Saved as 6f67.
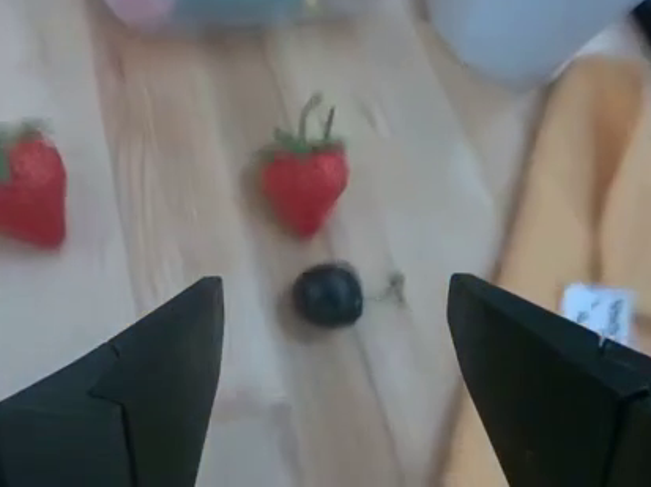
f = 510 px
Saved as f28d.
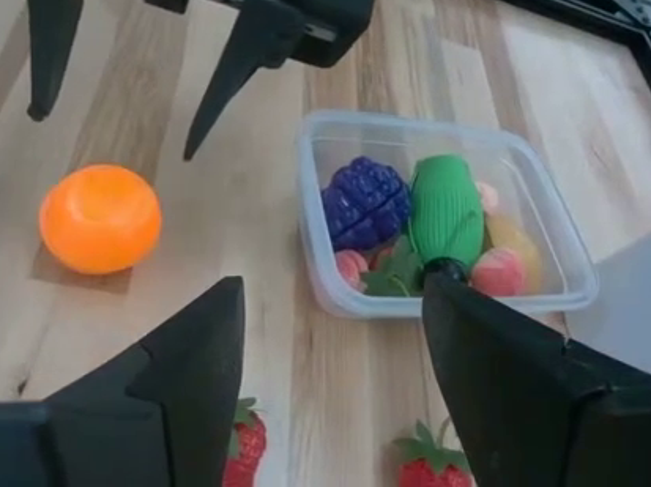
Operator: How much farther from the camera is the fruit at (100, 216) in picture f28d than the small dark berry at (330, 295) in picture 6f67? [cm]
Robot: 4.8 cm
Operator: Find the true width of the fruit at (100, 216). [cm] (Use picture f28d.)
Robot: 5.3 cm
